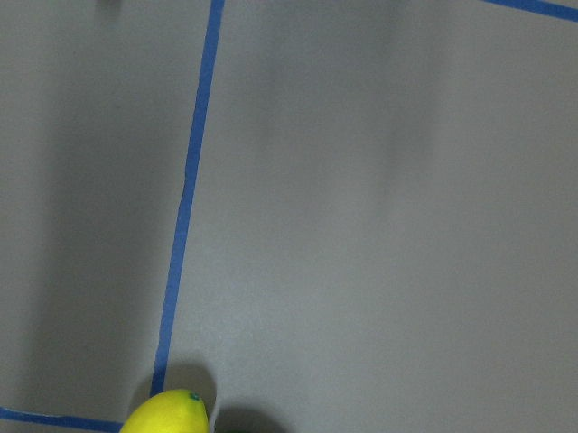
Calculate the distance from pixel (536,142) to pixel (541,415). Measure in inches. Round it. Approx. 9 in
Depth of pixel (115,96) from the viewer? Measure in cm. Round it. Approx. 32 cm
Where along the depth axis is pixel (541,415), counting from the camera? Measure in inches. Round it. Approx. 14 in
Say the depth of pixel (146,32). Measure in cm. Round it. Approx. 32 cm
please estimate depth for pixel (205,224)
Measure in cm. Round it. Approx. 33 cm
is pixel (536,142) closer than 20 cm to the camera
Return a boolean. False
